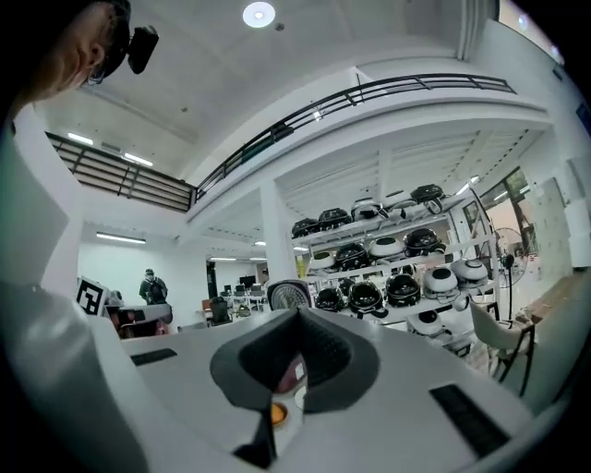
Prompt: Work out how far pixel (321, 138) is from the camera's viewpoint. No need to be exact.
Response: 5 ft

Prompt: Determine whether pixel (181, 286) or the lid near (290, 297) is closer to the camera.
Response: The lid near (290, 297)

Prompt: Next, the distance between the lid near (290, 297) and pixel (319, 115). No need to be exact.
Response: 8 ft

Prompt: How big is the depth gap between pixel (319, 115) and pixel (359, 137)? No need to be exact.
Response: 2 ft

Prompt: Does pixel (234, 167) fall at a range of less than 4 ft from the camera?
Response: No

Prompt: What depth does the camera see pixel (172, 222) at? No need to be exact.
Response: 8 ft

